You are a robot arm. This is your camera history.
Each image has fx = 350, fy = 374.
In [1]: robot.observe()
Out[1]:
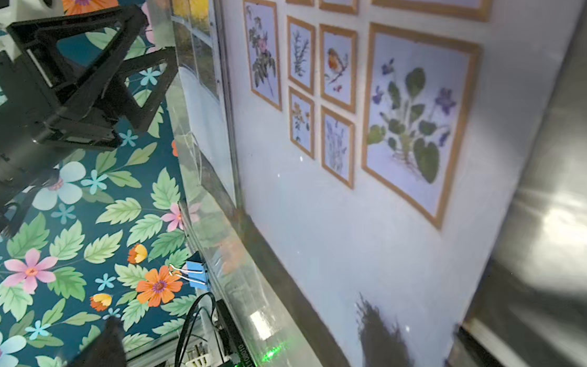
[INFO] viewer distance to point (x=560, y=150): 7.1 centimeters.
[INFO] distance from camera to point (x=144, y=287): 70.1 centimeters.
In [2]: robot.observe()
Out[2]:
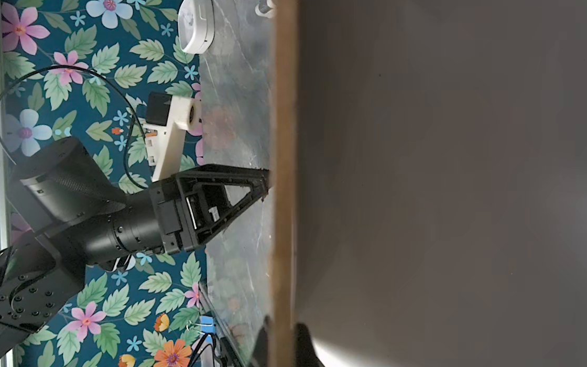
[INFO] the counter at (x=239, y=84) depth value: 52.7 centimeters.
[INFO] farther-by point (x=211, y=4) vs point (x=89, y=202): 30.1 centimeters.
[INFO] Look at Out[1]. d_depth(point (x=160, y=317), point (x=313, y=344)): 52.9 centimeters.
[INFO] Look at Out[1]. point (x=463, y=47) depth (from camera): 8.0 centimeters.
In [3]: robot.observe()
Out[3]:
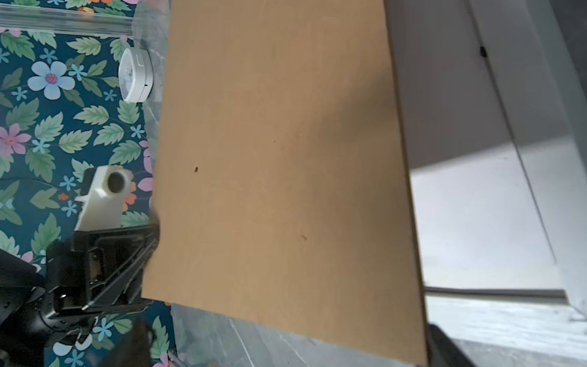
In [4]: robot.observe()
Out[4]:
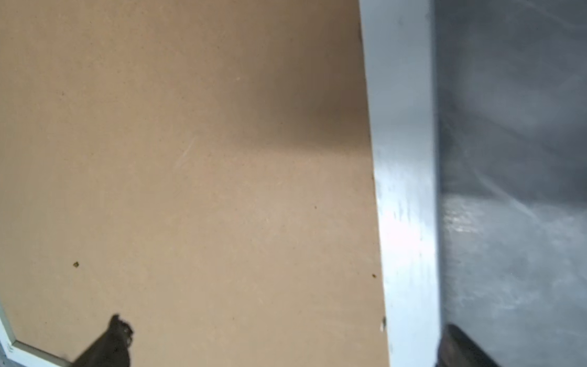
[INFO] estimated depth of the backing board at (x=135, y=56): 14.3 centimeters.
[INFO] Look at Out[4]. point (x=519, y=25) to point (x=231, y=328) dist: 17.3 centimeters.
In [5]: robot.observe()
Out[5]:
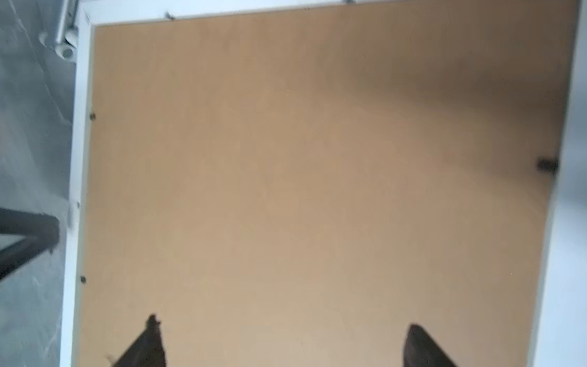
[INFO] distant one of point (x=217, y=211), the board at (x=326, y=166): Point (x=217, y=211).
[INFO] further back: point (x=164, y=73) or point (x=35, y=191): Point (x=35, y=191).
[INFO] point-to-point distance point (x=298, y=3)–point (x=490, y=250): 15.3 centimeters.
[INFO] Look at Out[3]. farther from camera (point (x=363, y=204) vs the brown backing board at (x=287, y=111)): The brown backing board at (x=287, y=111).
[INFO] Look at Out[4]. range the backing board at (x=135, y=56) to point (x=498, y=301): 17.1 centimeters.
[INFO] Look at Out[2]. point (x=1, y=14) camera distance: 62.5 centimeters.
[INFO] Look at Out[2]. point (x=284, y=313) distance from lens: 7.4 centimeters.
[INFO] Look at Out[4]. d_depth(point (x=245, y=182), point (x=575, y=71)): 4.5 centimeters.
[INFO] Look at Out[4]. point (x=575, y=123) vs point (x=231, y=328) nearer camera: Point (x=575, y=123).
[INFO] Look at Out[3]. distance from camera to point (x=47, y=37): 78.2 centimeters.
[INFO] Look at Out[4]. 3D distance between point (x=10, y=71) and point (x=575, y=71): 25.0 centimeters.
